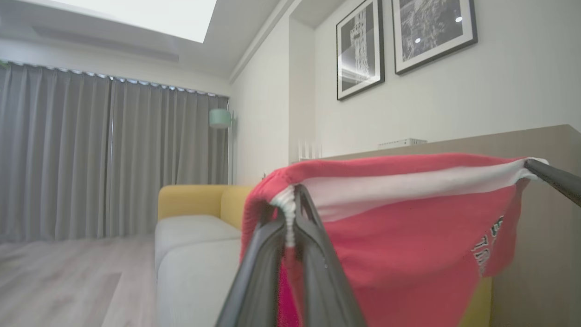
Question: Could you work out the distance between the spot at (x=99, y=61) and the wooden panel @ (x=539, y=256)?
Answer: 4146 millimetres

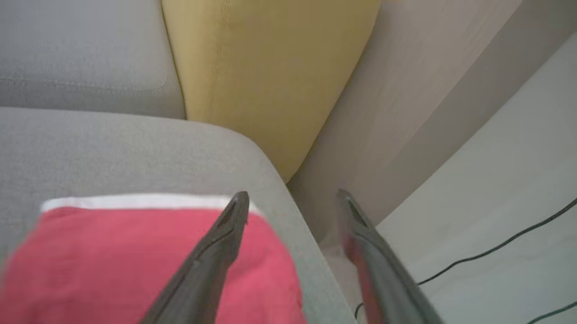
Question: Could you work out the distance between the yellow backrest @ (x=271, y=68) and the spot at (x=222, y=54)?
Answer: 81 millimetres

